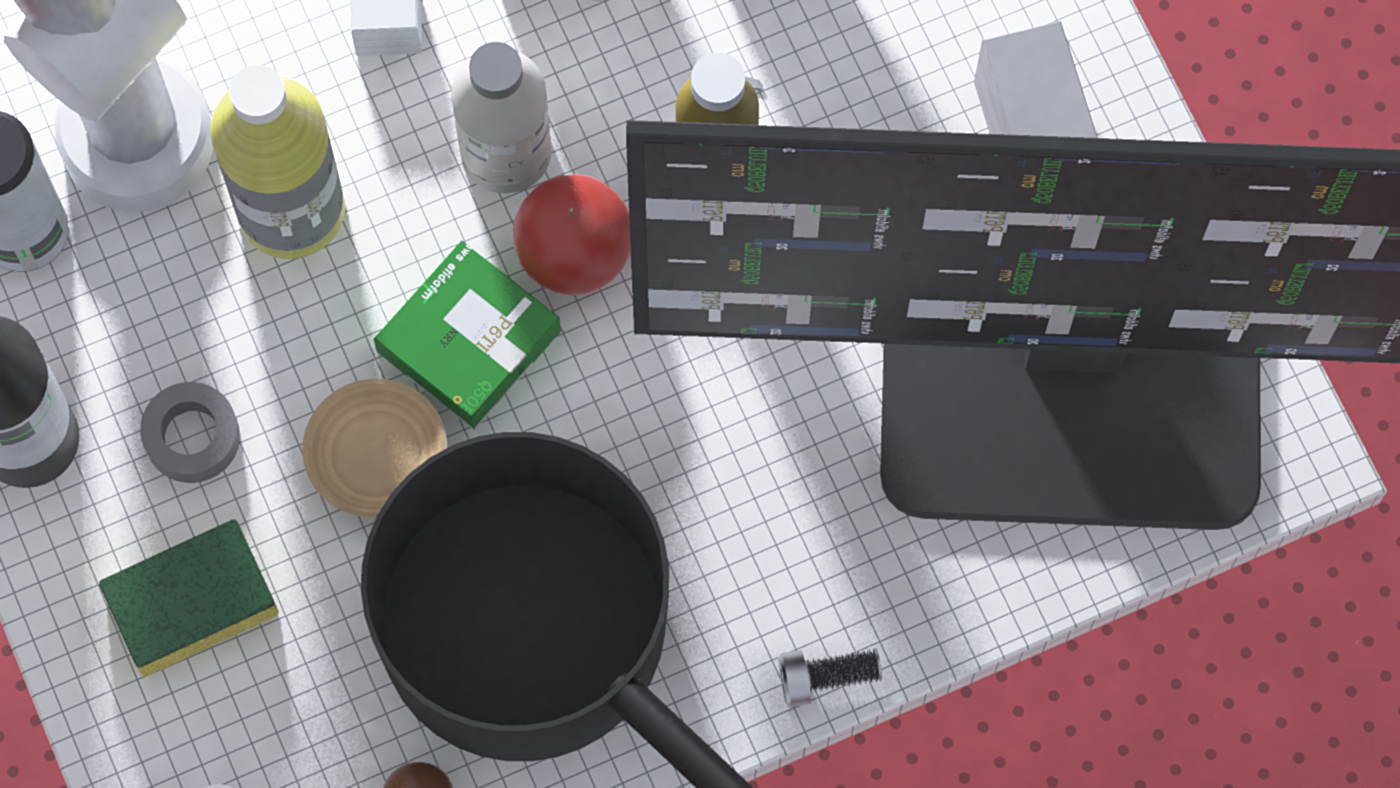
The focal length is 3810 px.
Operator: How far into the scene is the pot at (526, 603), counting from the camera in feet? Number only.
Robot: 7.2
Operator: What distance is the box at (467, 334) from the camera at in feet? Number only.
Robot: 7.2
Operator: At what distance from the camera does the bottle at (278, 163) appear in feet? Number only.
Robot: 6.9
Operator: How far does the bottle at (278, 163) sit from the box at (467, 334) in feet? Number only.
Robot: 0.5
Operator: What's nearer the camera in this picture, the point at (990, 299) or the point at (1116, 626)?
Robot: point at (990, 299)
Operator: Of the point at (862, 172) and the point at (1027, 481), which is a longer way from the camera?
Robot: point at (1027, 481)
